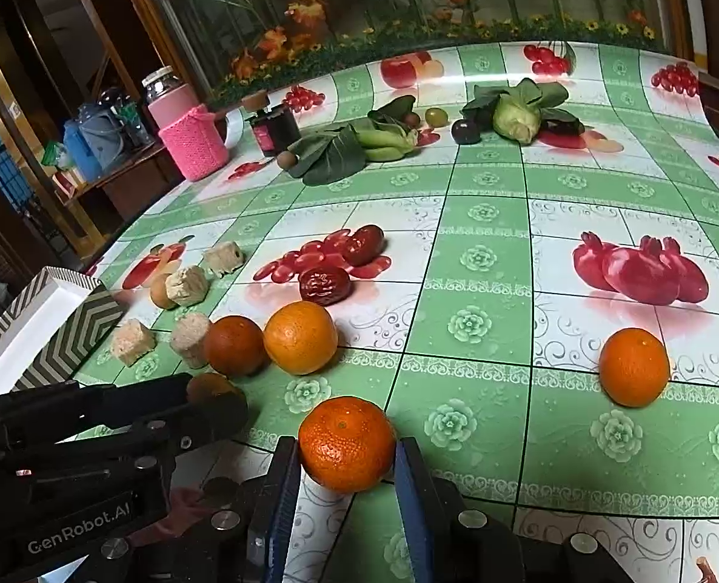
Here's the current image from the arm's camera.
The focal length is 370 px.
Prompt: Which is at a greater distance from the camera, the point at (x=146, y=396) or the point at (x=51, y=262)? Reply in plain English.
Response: The point at (x=51, y=262).

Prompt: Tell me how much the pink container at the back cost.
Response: I can't tell what the pink container cost from a photo.

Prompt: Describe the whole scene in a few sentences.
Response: A black gripper holds an orange citrus fruit over a table covered with a green and white cloth printed with flowers and fruit. More round orange fruits, wrinkled red dates and pale crumbly cubes are spread nearby, with leafy green vegetables, a small dark bottle and a pink container farther back. A box with a striped side sits at the left, and a window with flowers and foliage is behind the table.

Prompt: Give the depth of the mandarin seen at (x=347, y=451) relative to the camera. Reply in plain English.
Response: Roughly 104 mm.

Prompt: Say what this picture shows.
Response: It shows a black gripper grasping an orange citrus fruit on a patterned tablecloth, with other fruits, vegetables and containers around it.

